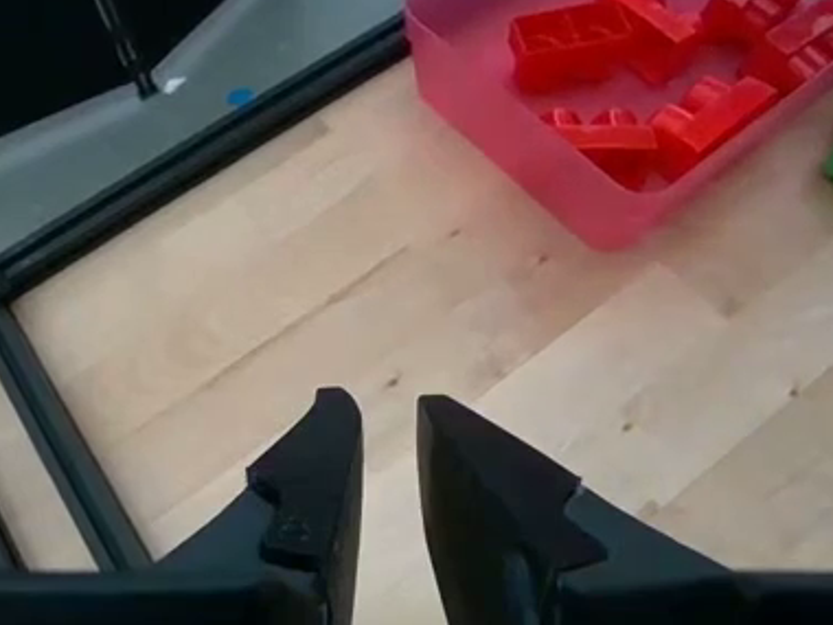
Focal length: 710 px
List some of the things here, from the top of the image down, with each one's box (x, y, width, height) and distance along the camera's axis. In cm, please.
1. red toy block: [509, 4, 125, 88], 42.0 cm
2. red toy block: [649, 77, 129, 105], 39.0 cm
3. red toy block: [541, 107, 117, 84], 38.6 cm

